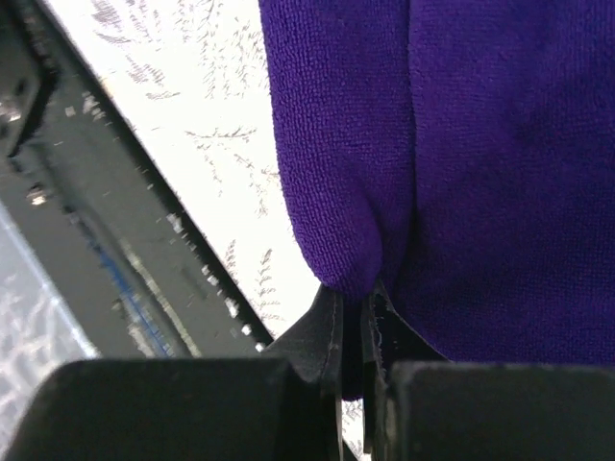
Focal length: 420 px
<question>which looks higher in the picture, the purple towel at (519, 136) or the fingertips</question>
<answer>the purple towel at (519, 136)</answer>
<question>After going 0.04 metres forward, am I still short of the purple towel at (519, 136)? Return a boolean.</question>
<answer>false</answer>
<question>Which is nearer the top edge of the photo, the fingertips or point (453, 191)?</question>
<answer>point (453, 191)</answer>
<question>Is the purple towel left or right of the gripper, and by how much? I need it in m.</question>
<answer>right: 0.049 metres</answer>
